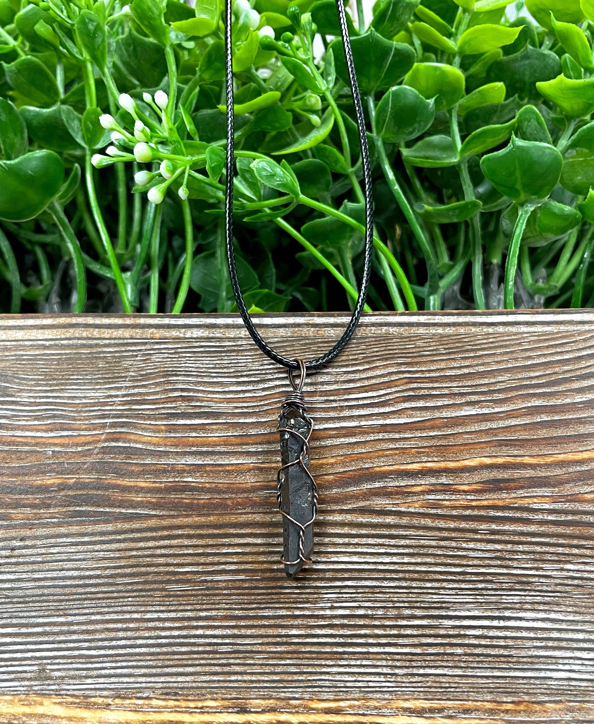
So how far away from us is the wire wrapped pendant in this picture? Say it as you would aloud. fifteen centimetres
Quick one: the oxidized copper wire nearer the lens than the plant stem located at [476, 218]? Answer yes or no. yes
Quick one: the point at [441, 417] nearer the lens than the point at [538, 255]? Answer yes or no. yes
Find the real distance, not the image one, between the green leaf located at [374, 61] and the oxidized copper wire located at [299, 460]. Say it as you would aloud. eleven centimetres
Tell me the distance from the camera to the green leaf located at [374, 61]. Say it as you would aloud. seventeen centimetres
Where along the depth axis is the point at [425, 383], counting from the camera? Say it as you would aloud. fifteen centimetres
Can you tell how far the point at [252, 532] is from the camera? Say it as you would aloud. fifteen centimetres
